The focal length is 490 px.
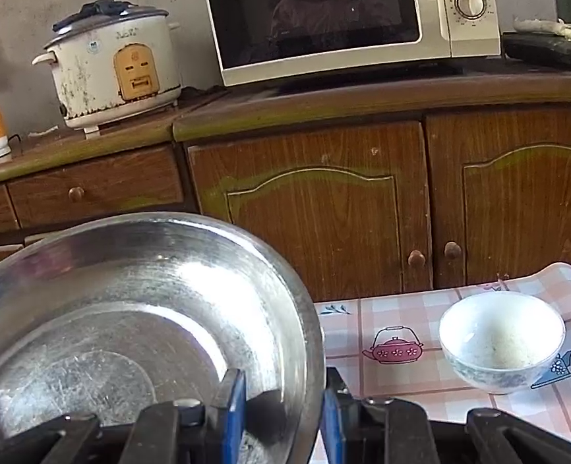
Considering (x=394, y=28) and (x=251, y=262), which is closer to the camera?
(x=251, y=262)

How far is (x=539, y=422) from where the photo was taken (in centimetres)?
39.6

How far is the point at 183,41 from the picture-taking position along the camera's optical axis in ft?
3.84

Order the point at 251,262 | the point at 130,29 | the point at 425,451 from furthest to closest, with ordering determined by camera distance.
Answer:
the point at 130,29 → the point at 251,262 → the point at 425,451

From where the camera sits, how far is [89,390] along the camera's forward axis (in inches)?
6.86

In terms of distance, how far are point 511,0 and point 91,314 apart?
3.911 ft

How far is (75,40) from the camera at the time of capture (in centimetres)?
85.8

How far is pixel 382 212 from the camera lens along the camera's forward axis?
2.479ft

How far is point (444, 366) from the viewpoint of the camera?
501 millimetres

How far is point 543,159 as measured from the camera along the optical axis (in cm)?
67.9

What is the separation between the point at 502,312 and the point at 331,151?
0.36 metres

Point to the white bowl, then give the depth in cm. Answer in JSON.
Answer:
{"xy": [502, 339], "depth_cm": 48.3}

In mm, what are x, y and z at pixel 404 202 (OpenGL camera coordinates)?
(183, 46, -744)

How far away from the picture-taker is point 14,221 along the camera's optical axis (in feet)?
2.88

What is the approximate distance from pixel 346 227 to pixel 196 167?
25.8 cm

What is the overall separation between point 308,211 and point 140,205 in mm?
294

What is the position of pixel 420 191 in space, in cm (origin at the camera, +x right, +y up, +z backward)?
(20.6, 6.3, -73.3)

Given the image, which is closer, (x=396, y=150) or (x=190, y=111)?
(x=396, y=150)
